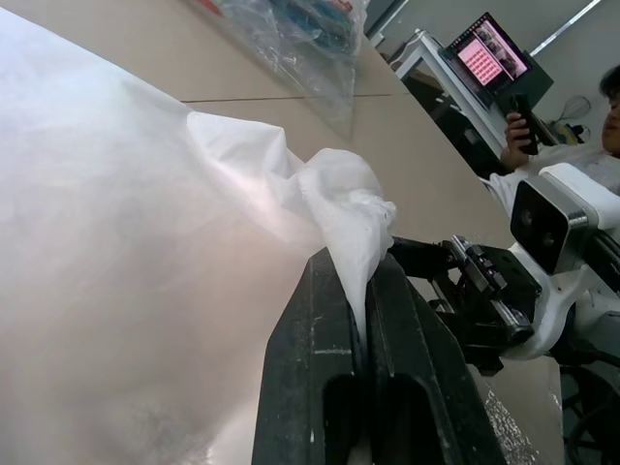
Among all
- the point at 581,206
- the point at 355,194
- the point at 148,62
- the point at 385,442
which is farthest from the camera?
the point at 148,62

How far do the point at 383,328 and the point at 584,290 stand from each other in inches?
7.02

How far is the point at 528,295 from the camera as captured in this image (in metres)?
0.185

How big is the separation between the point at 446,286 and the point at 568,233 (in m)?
0.067

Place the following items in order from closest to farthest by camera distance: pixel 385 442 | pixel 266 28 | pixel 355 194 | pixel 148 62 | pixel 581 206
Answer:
pixel 385 442, pixel 355 194, pixel 581 206, pixel 148 62, pixel 266 28

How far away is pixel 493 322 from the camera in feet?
0.611

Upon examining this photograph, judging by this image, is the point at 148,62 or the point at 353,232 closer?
the point at 353,232

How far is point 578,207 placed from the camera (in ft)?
0.559

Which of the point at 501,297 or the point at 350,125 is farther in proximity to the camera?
the point at 350,125

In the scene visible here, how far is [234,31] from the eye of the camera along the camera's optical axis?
395 millimetres

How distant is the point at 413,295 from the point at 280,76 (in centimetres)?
38.8

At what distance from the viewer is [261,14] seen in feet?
1.371

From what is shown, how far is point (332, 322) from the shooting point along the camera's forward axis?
6.4 centimetres

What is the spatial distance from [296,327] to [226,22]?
412 mm

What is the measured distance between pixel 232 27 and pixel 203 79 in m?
0.112

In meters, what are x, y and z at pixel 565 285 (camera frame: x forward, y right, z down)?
(0.189, 0.128, 0.026)

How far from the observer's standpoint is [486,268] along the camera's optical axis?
19.6 cm

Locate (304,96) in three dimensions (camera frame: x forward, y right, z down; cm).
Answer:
(41.8, -0.6, -15.1)

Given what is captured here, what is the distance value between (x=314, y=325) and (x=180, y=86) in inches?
11.10

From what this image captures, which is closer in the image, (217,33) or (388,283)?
(388,283)

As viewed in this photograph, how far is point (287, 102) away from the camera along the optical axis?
39.0 centimetres

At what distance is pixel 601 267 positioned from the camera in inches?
6.70

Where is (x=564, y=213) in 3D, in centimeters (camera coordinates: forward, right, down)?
(17.0, 11.4, -0.9)
